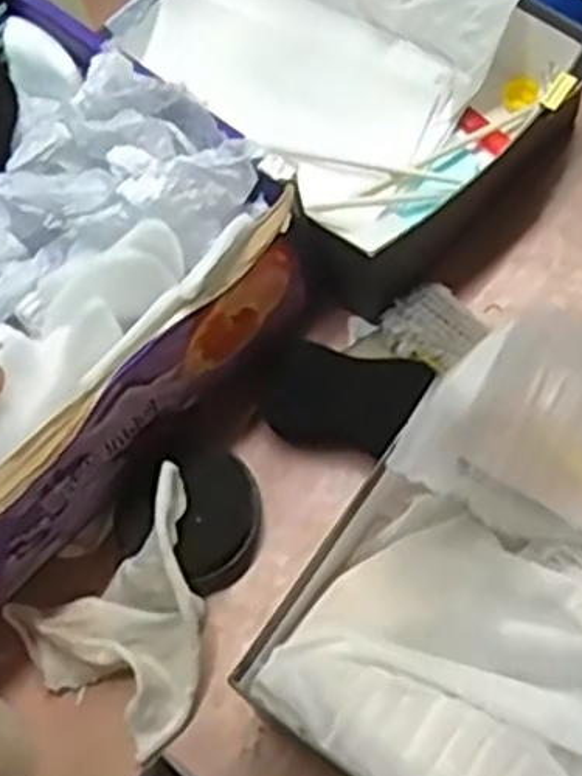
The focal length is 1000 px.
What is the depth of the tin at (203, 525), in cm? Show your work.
Endpoints: (208, 448), (207, 598)
Actual size ≈ 9.5 cm
Size in the image = √((208 - 207)² + (598 - 448)²) = 150 px
Distance = focal length · actual size / size in the image = 1000 · 9.5 / 150 = 63.3 cm
